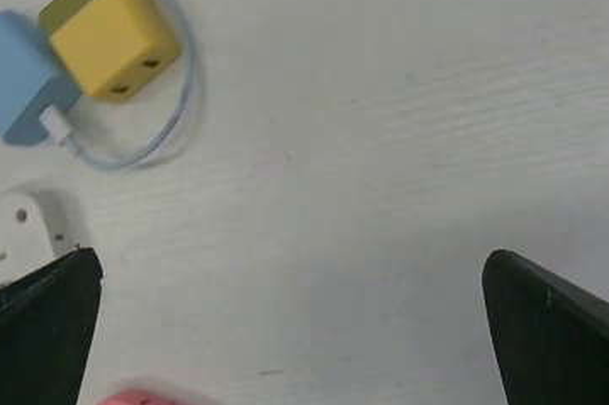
If the left half of the photo were blacked out, could you still see the yellow charger at <107, 29>?
no

Suppose the image were accidentally flipped left-to-right. On which side of centre would the yellow charger at <107, 29> then be, left or right?
right

